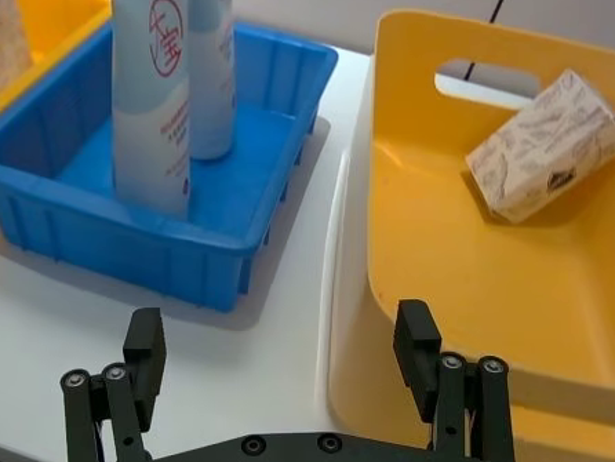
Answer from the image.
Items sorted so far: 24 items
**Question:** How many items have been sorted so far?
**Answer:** 24 items

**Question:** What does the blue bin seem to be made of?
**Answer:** It seems to be made of plastic.

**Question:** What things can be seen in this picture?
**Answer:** Blue bin, yellow bins, two tall whitish containers, a patterned pack, gripper jaws

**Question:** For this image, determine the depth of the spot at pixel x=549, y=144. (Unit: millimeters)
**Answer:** Approximately 403 mm.

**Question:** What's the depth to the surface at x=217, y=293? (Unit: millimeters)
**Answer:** Approximately 316 mm.

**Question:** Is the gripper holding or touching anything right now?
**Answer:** No, the gripper's jaws are open and nothing is between them.

